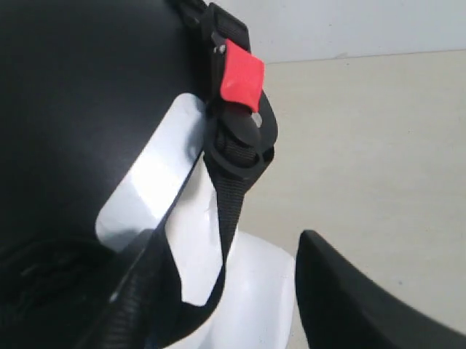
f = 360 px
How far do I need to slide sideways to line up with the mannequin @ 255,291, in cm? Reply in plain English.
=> With respect to the gripper tips, the lateral displacement of the mannequin @ 255,291 is 2.7 centimeters to the right.
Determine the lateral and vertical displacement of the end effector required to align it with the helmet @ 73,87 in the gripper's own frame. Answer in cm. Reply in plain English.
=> The alignment correction needed for the helmet @ 73,87 in the gripper's own frame is 5.3 centimeters to the left and 5.2 centimeters up.
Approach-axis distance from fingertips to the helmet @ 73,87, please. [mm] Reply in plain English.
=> The fingertips would draw even with the helmet @ 73,87 after a forward move of 23 millimeters.
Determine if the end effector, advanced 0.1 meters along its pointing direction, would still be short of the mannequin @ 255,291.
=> Yep
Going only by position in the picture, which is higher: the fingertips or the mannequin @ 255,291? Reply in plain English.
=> In the picture, the fingertips appear higher than the mannequin @ 255,291.
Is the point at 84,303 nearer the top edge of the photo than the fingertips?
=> Nope.
